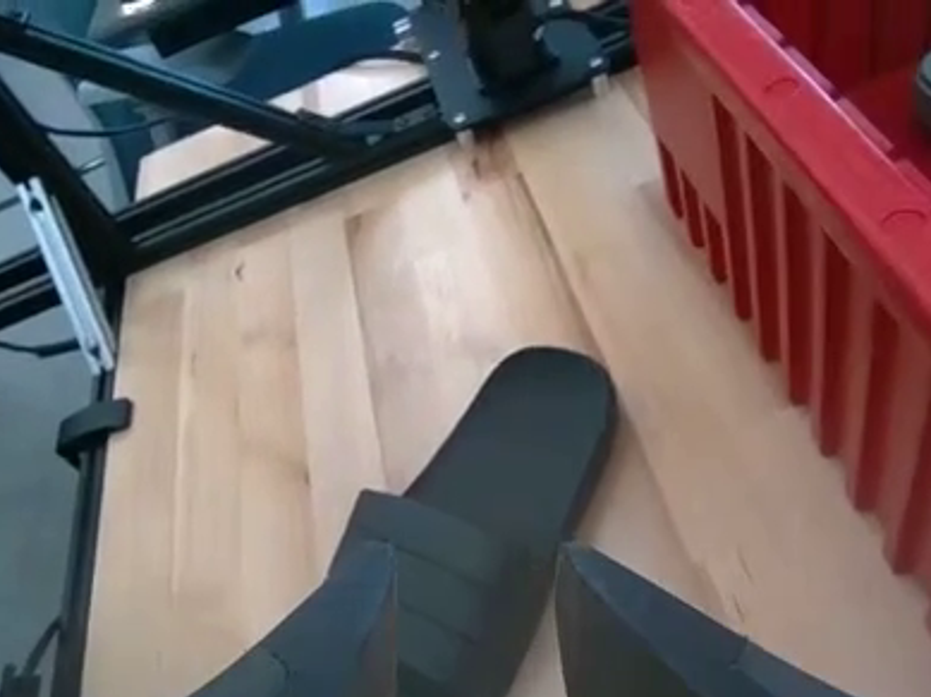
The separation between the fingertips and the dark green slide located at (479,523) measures 27.8 cm.
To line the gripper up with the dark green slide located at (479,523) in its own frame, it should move 2.2 cm right and 12.0 cm down.
